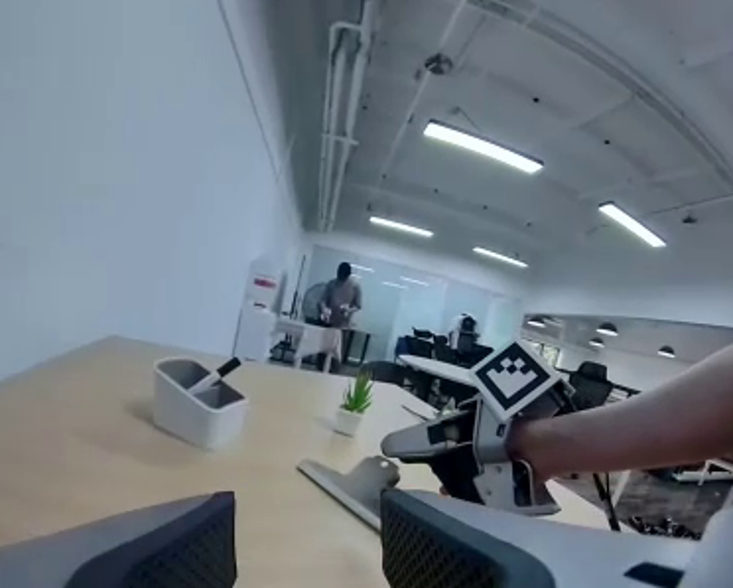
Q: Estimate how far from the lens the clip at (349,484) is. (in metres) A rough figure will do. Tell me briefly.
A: 0.3 m.
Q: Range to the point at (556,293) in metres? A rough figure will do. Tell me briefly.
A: Its depth is about 5.0 m.
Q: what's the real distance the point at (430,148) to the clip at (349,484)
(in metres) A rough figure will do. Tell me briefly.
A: Best guess: 4.8 m.
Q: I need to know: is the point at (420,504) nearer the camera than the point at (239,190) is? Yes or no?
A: Yes
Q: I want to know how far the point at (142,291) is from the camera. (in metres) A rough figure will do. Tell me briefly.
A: About 0.9 m from the camera.
